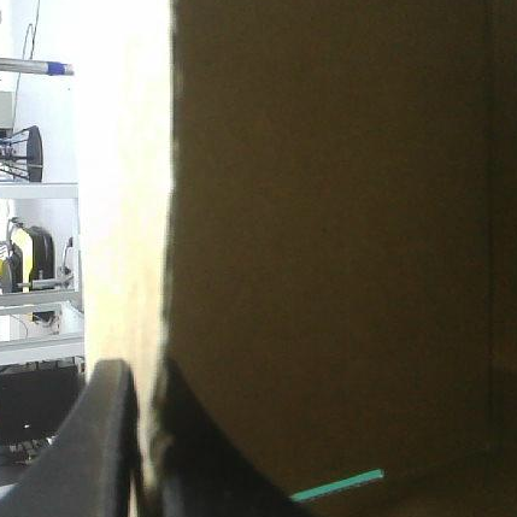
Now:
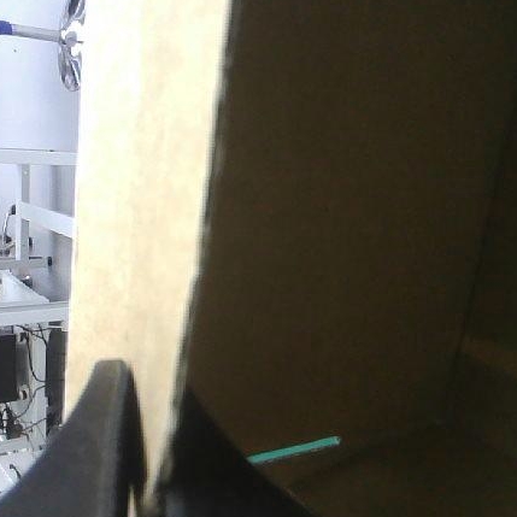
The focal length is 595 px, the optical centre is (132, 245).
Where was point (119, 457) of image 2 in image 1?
on the gripper
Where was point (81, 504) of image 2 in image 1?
on the gripper
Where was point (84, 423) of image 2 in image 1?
on the gripper
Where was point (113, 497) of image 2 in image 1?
on the gripper
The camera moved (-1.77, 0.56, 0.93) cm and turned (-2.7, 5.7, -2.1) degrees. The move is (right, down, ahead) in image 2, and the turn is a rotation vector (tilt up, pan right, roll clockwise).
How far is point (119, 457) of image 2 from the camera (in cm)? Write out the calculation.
In image 1: it moves with the camera, so can't triangulate
Depth ≈ 8.3 cm
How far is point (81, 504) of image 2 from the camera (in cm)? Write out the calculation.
In image 1: it moves with the camera, so can't triangulate
Depth ≈ 7.0 cm
